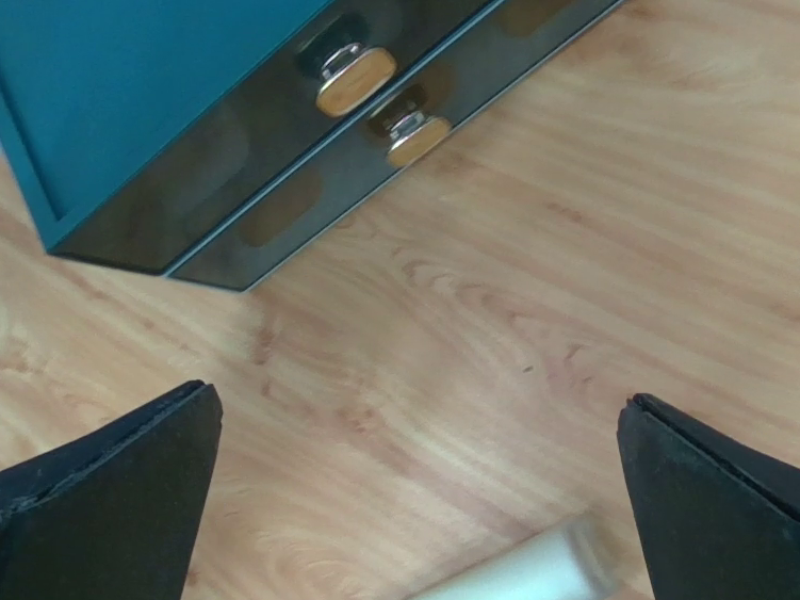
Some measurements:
> The teal box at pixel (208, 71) sideways from the fingers: how far?
The TCP must translate sideways to align with the teal box, by 9.4 centimeters left.
> I need the approach-axis distance from the fingertips to the teal box.
The approach-axis offset between the TCP and the teal box is 19.8 centimeters.
